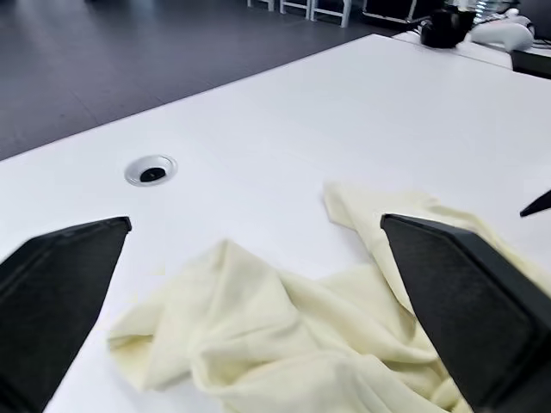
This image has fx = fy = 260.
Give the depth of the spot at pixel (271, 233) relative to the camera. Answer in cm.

27.1 centimetres.

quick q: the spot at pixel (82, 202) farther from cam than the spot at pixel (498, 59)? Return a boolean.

False

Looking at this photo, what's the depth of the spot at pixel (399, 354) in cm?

18.4 centimetres.

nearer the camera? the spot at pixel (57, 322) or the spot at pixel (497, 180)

The spot at pixel (57, 322).

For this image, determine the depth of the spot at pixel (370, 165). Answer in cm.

35.4 centimetres.

